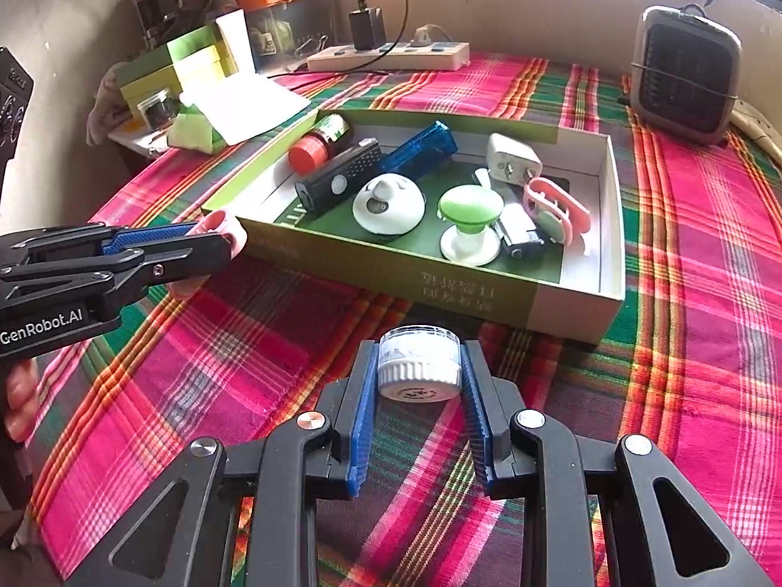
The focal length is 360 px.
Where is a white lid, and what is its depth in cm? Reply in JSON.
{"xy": [419, 358], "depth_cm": 10.5}
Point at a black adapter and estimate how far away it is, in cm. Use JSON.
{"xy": [367, 28], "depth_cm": 46.0}
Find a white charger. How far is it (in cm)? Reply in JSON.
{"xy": [513, 162], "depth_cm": 21.5}
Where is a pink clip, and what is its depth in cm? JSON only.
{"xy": [542, 194], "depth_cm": 20.5}
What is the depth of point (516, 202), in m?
0.21
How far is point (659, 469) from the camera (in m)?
0.05
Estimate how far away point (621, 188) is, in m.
0.23
